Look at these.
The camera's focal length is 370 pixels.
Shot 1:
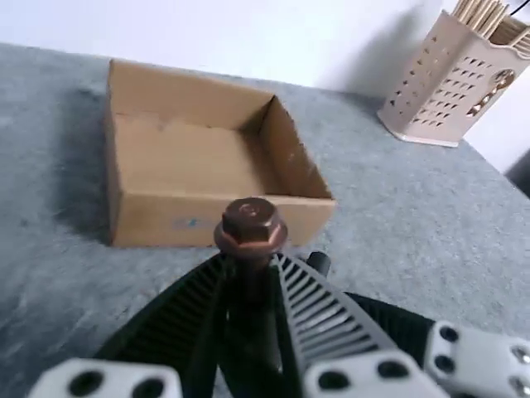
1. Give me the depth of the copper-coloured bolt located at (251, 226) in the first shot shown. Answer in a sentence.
The camera is 0.099 metres from the copper-coloured bolt located at (251, 226) in the first shot shown.
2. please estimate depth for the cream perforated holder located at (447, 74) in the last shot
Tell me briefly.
Maybe 0.469 metres.
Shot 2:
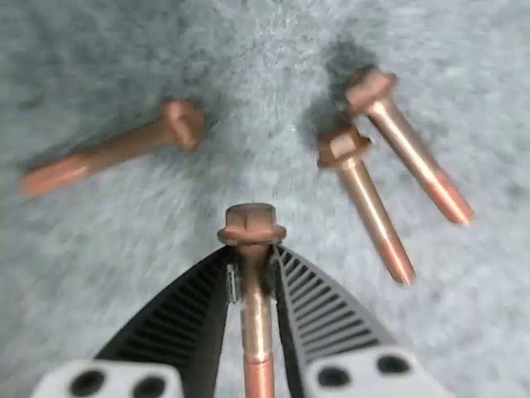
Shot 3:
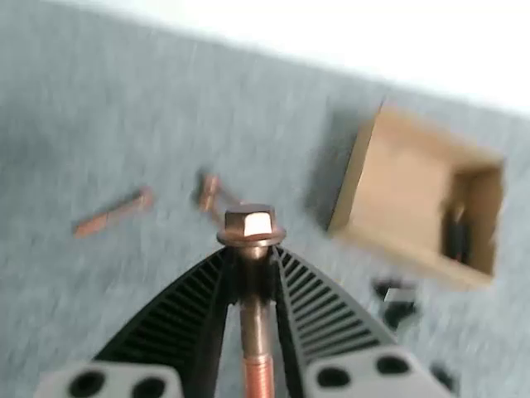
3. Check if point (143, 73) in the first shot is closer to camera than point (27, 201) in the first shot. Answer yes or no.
No
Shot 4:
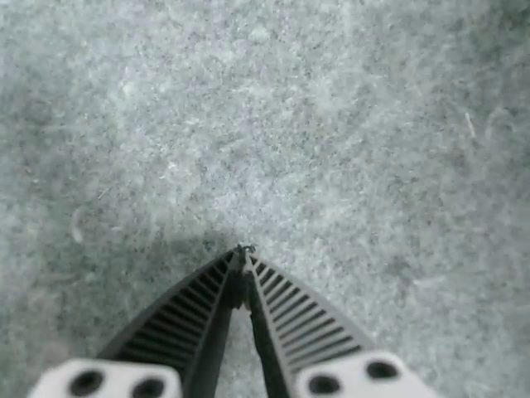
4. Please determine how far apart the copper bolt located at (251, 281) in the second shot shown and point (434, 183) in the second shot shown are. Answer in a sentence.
That's roughly 0.078 metres.
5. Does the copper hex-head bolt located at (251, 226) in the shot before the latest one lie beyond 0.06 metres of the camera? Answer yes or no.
Yes
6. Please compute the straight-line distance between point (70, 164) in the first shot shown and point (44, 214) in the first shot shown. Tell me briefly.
Estimated: 0.050 metres.
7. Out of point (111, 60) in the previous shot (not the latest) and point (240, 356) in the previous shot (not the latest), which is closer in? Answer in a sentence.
Point (240, 356) in the previous shot (not the latest) is in front.
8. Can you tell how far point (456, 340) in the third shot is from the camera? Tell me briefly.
Roughly 0.375 metres.
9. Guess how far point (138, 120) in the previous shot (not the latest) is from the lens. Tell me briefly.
Roughly 0.387 metres.
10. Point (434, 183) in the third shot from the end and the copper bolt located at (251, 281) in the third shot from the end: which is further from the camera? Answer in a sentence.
Point (434, 183) in the third shot from the end is further.
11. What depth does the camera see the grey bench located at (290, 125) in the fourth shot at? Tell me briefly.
About 0.139 metres.
